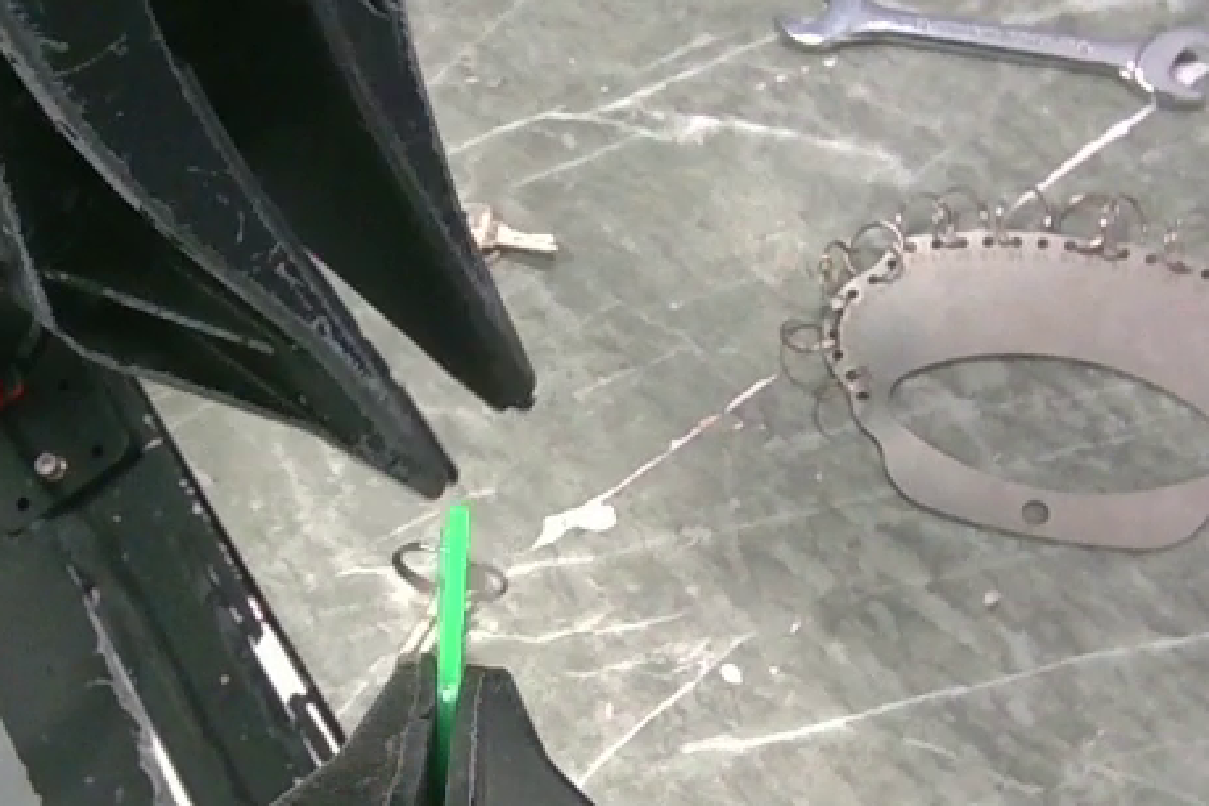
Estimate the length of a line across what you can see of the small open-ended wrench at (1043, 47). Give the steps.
Real span ≈ 14.4 cm
Edge pixels: (819, 15), (1186, 68)
Apparent span = sqrt((1186 - 819)^2 + (68 - 15)^2) = 371 px
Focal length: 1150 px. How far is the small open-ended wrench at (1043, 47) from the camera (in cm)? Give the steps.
Depth = focal length * real span / apparent span = 1150 * 14.4 / 371 = 44.6 cm
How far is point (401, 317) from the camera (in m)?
0.223
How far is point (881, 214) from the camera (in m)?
0.455
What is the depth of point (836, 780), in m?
0.398
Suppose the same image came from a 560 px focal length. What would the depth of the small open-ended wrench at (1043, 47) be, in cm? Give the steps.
Depth = focal length * real span / apparent span = 560 * 14.4 / 371 = 21.7 cm
